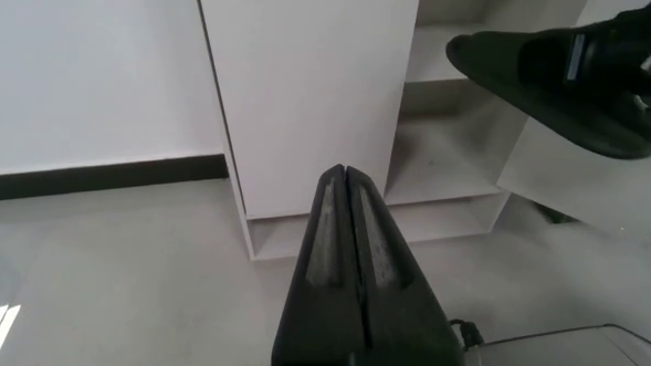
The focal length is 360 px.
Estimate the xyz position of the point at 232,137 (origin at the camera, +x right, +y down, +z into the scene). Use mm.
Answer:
(-113, -55, 436)

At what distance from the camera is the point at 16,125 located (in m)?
0.616

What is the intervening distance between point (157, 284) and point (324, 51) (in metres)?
0.453

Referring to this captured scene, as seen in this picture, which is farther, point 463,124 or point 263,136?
point 463,124

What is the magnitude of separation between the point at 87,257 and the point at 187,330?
238mm

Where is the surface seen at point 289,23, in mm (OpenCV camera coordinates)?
(-37, -161, 368)

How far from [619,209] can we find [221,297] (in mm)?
605

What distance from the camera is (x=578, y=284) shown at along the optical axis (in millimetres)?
609

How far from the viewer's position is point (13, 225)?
650mm

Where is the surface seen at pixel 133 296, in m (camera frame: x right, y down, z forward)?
(-0.308, 0.183, 0.562)

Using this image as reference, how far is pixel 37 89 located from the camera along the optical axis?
581mm

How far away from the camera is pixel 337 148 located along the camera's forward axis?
1.585 feet

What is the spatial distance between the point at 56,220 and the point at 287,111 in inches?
21.14

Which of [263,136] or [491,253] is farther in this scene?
[491,253]

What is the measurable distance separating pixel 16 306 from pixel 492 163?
2.616 ft

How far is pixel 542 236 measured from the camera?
0.678 m

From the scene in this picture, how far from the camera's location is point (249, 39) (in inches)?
14.51

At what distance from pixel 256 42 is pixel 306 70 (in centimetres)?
6.2

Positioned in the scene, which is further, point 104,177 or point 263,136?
point 104,177

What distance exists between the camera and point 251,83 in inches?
15.71

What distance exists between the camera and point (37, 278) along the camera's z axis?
577 millimetres
